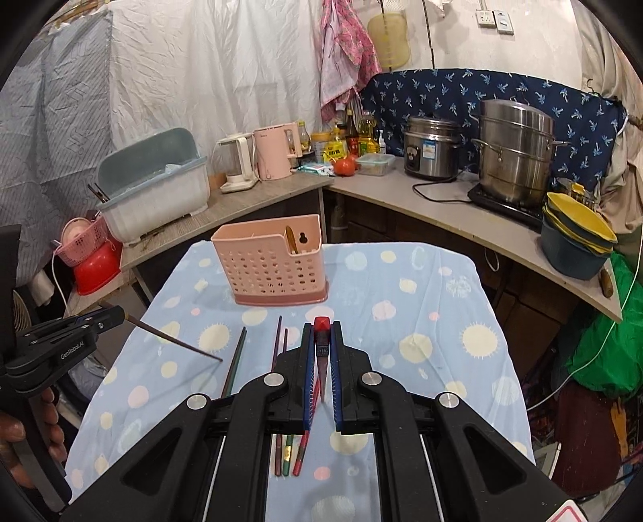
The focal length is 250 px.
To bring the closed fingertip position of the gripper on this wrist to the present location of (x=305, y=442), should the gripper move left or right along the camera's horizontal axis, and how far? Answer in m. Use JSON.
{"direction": "left", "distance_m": 0.023}

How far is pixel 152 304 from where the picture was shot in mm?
484

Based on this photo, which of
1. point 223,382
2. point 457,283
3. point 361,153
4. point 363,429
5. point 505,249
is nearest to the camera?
point 363,429

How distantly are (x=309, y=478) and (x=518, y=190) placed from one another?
865 mm

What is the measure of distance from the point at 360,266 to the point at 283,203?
65.1 centimetres

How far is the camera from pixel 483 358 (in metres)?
0.301

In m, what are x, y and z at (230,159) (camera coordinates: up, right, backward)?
(0.477, -0.401, -0.943)

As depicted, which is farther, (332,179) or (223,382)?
(332,179)

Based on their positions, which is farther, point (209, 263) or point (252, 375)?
point (209, 263)

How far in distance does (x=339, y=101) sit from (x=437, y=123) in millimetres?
658

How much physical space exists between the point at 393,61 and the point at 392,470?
5.361 ft

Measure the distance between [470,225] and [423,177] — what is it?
1.362 ft

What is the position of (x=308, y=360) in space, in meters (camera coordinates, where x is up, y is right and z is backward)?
(-0.034, -0.005, -0.089)

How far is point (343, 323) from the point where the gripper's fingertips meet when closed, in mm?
287

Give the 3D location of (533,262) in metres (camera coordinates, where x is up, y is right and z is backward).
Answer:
(0.018, 0.512, -0.447)

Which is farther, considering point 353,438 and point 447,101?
point 447,101

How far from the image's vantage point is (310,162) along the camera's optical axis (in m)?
1.143

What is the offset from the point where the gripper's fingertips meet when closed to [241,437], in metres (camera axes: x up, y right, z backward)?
(-0.004, -0.021, 0.081)

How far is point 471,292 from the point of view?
407mm

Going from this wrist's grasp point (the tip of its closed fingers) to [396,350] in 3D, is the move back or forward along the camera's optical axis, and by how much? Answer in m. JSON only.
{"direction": "forward", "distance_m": 0.217}

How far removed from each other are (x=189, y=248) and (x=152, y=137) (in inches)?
17.39

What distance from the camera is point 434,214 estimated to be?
0.666 metres

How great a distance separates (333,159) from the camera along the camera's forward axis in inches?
42.82

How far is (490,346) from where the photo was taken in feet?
1.025

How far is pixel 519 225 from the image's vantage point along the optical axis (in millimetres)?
590

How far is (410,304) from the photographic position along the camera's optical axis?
42.0 cm

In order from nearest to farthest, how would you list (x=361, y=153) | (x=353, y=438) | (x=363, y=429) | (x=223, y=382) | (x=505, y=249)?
(x=363, y=429) < (x=353, y=438) < (x=223, y=382) < (x=505, y=249) < (x=361, y=153)
